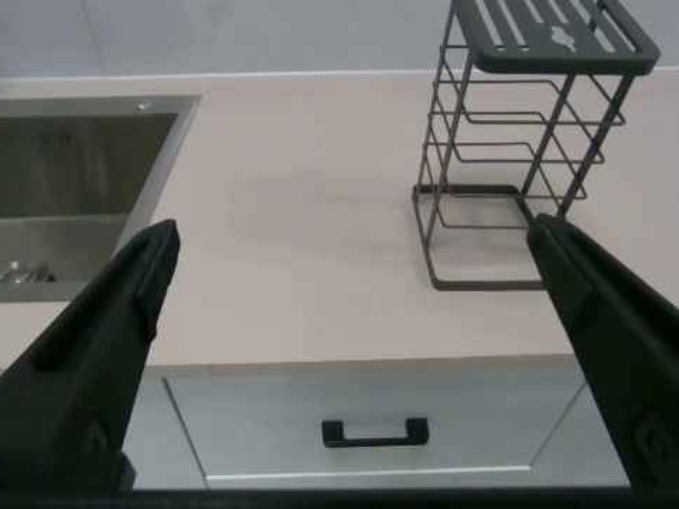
<question>Which is at a greater distance from the camera, the point at [348, 266] or the point at [207, 106]?</question>
<answer>point at [207, 106]</answer>
<question>Which is at a greater distance from the camera, the point at [205, 248] or the point at [648, 125]?</question>
<answer>point at [648, 125]</answer>
<question>Which is at a greater distance from the camera, the point at [518, 321] or the point at [14, 133]?</question>
<answer>point at [14, 133]</answer>
